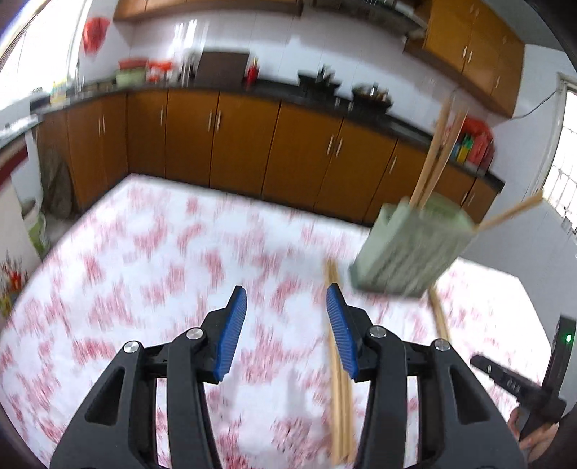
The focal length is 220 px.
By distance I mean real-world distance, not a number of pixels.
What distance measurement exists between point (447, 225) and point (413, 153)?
4.356 ft

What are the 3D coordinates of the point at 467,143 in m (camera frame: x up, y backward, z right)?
(0.833, -1.398, 1.641)

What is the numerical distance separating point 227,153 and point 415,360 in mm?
1473

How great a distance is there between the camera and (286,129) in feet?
4.045

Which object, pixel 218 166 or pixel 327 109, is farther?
pixel 218 166

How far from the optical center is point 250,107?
115.8cm

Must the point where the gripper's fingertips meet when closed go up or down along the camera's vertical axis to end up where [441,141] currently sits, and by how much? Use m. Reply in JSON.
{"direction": "up", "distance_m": 0.104}

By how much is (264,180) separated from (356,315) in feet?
4.719

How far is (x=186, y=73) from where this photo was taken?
1355 millimetres

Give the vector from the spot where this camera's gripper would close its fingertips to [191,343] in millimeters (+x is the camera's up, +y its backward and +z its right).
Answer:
(-5, 62, -35)

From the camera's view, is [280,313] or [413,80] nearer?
[280,313]

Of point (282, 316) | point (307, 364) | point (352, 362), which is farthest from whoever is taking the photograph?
point (282, 316)

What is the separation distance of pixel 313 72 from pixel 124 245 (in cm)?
181.2

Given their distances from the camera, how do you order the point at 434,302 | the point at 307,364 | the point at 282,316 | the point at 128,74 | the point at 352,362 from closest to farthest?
the point at 352,362, the point at 307,364, the point at 282,316, the point at 434,302, the point at 128,74

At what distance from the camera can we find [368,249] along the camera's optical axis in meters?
0.278

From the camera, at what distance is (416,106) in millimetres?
1473

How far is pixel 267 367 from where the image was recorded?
0.187 meters

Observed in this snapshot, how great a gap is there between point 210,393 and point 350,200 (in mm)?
1491

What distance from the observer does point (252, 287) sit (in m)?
0.259

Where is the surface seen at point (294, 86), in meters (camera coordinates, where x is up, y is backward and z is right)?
(1.180, -1.492, 0.052)

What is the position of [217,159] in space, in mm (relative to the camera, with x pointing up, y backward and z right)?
(499, -1374, -470)

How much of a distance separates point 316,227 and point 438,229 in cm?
20.9

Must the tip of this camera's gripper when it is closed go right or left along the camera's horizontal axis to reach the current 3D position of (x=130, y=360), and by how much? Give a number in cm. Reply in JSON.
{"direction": "left", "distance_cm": 5.5}

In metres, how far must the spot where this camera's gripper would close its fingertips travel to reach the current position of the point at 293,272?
0.163

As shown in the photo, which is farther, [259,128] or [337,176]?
[337,176]

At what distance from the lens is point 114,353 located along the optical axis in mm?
142

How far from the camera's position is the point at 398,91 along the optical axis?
1.429 m
